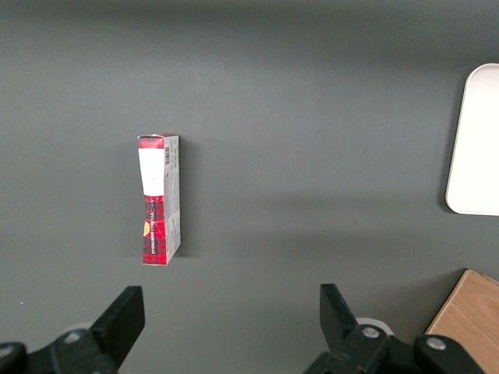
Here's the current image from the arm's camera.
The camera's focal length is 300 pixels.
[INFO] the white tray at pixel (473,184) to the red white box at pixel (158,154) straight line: 22 inches
